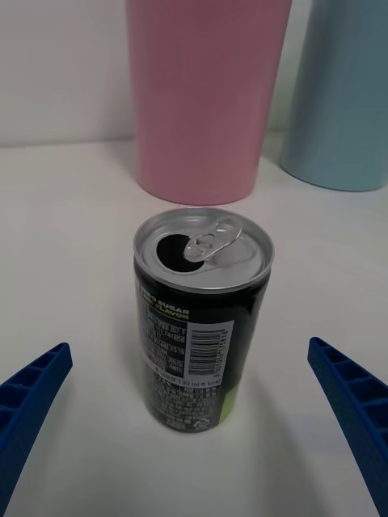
the can at [198, 324] grasp width (centimeters) = 5
the pink bin at [206, 96] ↔ the light blue bin at [343, 96] distance (centimeters) = 17
